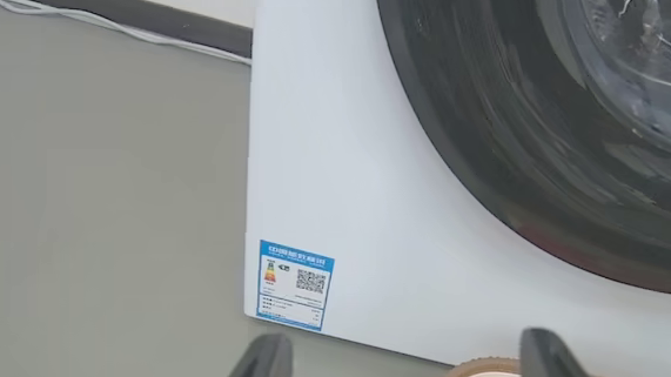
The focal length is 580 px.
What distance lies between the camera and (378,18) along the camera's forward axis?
39.6 cm

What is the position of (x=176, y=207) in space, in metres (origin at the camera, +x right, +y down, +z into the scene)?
(-0.202, 0.027, 0.778)

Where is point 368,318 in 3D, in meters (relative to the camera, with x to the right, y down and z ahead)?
(0.033, 0.138, 0.601)

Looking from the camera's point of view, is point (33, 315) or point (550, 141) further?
point (33, 315)

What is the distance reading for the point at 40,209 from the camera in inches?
29.55

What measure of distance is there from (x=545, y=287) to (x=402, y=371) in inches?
7.59

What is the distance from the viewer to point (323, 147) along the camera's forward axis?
0.478 m

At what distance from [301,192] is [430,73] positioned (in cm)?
17.7

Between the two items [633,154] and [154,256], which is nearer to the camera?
[633,154]

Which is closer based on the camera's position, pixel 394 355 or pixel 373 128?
pixel 373 128

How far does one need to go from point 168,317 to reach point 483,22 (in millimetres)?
459

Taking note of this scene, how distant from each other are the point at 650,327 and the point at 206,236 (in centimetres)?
51.8

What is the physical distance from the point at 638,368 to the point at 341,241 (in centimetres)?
33.6

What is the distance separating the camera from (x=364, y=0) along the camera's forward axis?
1.286 feet

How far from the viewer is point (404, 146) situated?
1.490ft

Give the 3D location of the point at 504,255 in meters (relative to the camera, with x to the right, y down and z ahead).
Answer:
(0.148, 0.059, 0.499)

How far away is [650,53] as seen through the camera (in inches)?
14.96

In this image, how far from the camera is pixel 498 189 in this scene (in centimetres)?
42.5

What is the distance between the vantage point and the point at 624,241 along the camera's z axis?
41.9 centimetres

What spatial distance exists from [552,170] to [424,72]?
116 mm

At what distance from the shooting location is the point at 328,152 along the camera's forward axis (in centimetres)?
47.9
